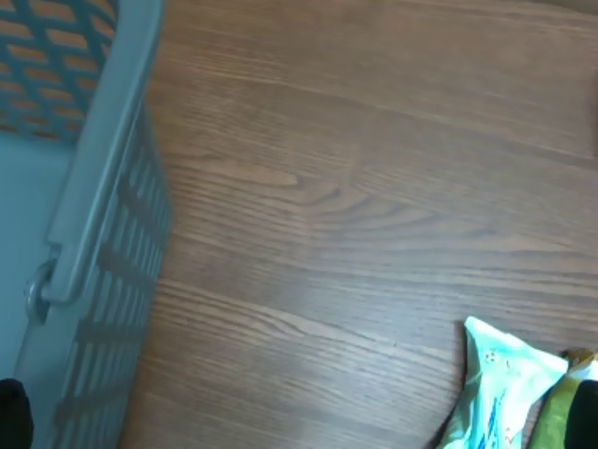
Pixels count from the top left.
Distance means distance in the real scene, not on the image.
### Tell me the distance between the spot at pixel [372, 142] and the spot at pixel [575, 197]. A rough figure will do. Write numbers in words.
Twenty centimetres

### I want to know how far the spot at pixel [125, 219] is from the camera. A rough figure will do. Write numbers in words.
Twenty-nine centimetres

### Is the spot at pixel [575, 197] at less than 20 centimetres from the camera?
Nope

